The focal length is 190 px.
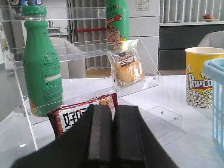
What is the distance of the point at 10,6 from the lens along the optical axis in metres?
0.415

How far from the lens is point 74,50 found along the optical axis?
43.4 centimetres

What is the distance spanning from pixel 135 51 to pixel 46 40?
246mm

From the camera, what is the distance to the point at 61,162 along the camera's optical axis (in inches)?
2.55

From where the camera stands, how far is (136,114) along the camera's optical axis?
0.105 meters

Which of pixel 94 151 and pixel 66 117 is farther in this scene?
pixel 66 117

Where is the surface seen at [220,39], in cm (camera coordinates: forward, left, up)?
(160.8, -93.6, 38.2)

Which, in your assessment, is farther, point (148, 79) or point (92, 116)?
point (148, 79)

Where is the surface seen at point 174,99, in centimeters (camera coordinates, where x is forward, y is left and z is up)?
(66.0, -22.1, -5.3)

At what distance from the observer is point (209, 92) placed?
0.560 metres

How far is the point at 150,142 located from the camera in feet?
0.269

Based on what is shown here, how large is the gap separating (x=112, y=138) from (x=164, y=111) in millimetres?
517

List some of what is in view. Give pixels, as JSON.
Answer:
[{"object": "clear acrylic tiered rack", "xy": [79, 50]}, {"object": "brown-red printed packet", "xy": [81, 115]}]

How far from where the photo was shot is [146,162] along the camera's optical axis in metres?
0.070

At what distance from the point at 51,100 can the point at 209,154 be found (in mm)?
337

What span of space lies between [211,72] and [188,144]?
0.180 m

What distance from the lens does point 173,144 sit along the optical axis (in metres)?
0.426

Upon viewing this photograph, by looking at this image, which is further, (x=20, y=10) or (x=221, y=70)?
(x=20, y=10)
